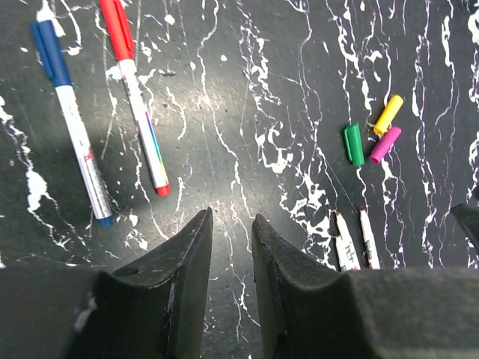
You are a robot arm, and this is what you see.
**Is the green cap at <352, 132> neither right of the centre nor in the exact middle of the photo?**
no

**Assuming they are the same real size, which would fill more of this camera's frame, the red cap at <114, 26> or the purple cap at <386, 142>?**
the red cap

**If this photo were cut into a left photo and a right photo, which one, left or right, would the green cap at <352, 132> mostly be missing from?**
left

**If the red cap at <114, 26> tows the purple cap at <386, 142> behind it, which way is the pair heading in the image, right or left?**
left

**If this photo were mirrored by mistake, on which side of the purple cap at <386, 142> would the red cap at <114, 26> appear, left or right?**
right

